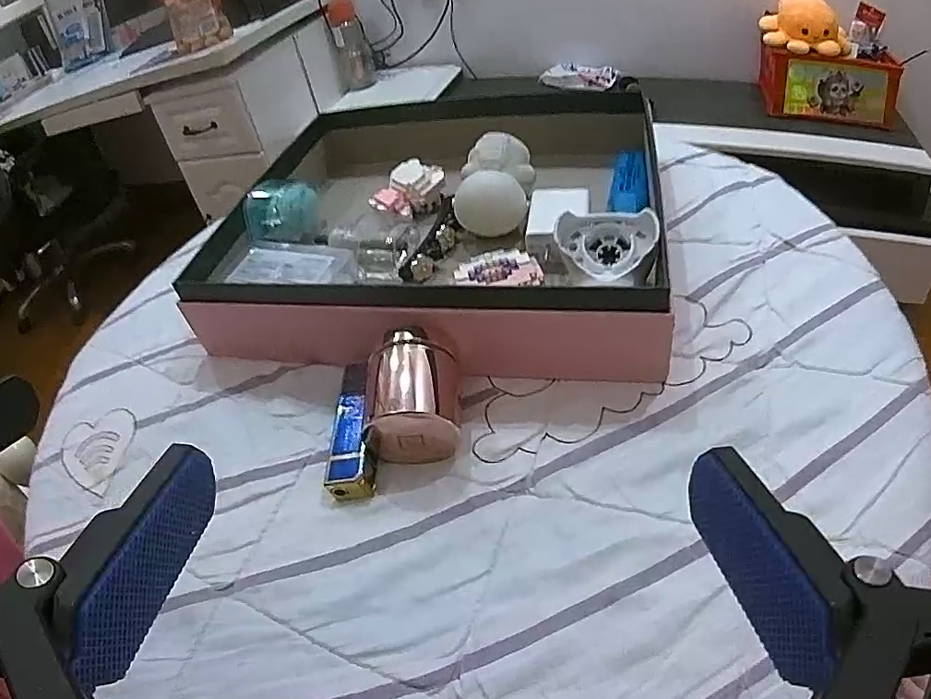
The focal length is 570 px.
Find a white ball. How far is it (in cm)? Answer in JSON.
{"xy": [492, 206], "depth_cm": 36.2}
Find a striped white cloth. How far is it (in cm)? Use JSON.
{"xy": [512, 652], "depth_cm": 18.3}
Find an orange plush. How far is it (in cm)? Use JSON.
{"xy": [805, 22], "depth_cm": 93.0}
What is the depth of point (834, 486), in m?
0.20
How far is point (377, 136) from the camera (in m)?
0.48
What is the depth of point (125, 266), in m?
1.92
